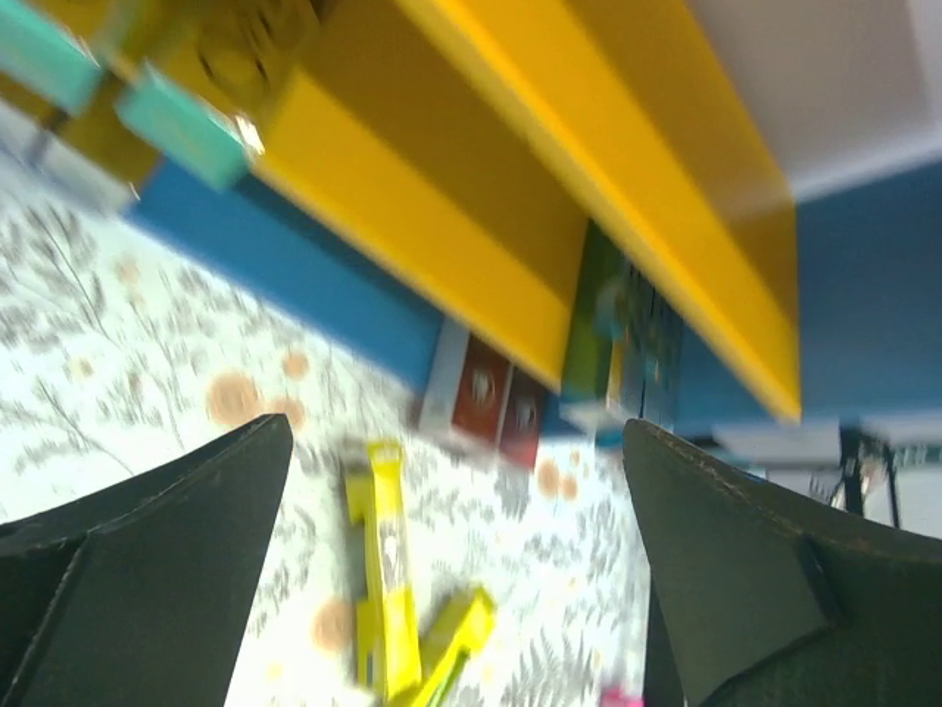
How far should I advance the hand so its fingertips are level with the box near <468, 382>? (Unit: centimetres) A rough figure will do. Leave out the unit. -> 22
